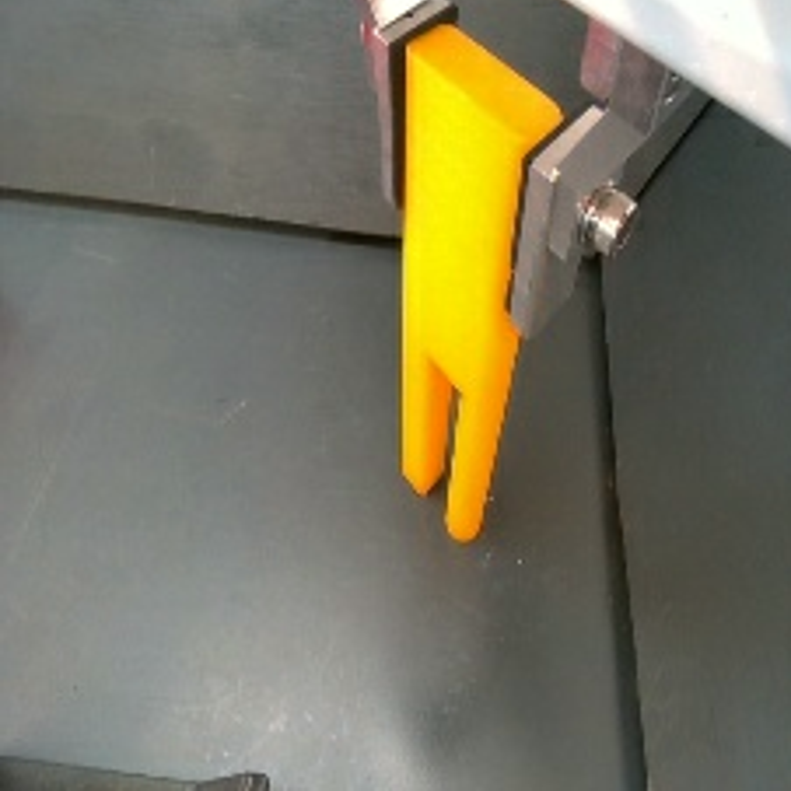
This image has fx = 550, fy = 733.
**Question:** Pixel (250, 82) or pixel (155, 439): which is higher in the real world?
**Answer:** Pixel (250, 82).

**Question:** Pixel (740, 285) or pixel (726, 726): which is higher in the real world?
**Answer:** Pixel (740, 285).

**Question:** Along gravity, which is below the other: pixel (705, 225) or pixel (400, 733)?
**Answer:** Pixel (400, 733).

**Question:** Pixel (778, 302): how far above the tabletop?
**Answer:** 6.1 centimeters.

